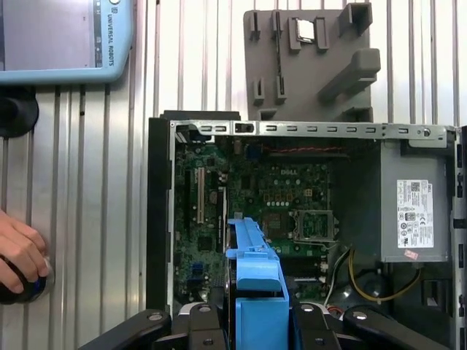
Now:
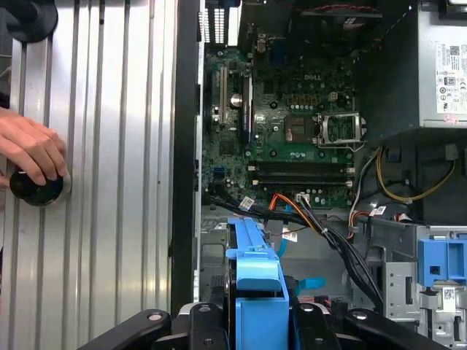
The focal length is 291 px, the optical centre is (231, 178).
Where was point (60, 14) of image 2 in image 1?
[41, 108]
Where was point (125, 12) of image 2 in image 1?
[104, 108]
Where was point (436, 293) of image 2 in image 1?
out of view
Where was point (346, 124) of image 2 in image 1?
[321, 217]
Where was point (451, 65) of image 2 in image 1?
[411, 201]
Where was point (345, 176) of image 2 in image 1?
[319, 271]
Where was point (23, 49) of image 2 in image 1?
[5, 142]
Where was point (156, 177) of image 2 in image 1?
[138, 269]
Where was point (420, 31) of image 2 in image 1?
[383, 167]
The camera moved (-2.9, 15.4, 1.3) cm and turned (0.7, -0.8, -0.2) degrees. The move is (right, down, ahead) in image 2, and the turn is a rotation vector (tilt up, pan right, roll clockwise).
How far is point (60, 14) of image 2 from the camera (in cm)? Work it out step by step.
Same point in image 1: (41, 108)
Lens distortion: small
Corrected for the turn = (41, 108) rotated by (-0.7, 0.8, 0.2) degrees = (48, 112)
Parallax in y = 112 - 14 = 98 px
Pixels from centre = 112 - 178 = -66 px
Depth = (focal length * move down - pixels from centre * move ahead) / parallax = (291 * 15.4 - (-66) * 1.3) / 98 = (4481.4 - (-85.8)) / 98 = 4567.2 / 98 = 46.6 cm
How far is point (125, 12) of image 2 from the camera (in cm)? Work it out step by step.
Same point in image 1: (104, 108)
Lens distortion: small
Corrected for the turn = (104, 108) rotated by (-0.7, 0.8, 0.2) degrees = (109, 112)
Parallax in y = 112 - 12 = 100 px
Pixels from centre = 112 - 178 = -66 px
Depth = (focal length * move down - pixels from centre * move ahead) / parallax = (291 * 15.4 - (-66) * 1.3) / 100 = (4481.4 - (-85.8)) / 100 = 4567.2 / 100 = 45.7 cm
